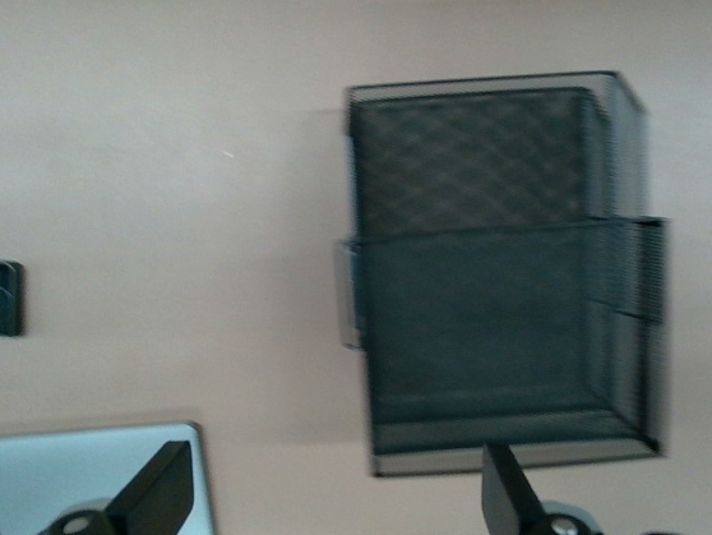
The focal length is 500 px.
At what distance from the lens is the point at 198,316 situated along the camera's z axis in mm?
552

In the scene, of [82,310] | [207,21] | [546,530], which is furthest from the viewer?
[82,310]

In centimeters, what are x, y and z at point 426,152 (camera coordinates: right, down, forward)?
(7.5, -12.1, 51.9)

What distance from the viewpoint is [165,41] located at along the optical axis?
20.53 inches

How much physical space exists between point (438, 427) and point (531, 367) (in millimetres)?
134

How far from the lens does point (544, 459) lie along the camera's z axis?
418 millimetres

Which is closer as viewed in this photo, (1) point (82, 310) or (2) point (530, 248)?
(2) point (530, 248)

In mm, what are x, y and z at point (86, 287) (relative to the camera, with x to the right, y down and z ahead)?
(-298, 23, 554)

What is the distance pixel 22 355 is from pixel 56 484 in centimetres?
15.4

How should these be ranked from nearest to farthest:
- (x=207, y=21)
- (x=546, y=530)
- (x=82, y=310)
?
(x=546, y=530)
(x=207, y=21)
(x=82, y=310)

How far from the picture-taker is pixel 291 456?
56.6 centimetres

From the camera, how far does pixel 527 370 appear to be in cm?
53.8

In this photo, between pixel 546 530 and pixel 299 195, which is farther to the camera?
pixel 299 195

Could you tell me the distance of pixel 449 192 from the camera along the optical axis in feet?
1.718

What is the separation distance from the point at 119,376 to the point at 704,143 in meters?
0.688

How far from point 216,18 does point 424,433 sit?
468mm

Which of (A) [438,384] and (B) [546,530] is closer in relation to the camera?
(B) [546,530]

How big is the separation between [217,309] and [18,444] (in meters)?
0.282

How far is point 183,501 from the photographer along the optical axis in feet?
0.475

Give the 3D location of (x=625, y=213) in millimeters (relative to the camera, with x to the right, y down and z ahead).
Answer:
(251, -50, 449)

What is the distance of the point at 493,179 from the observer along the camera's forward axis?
1.705ft

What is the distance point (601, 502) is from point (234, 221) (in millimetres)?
528

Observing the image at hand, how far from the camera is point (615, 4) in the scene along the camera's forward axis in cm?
49.5
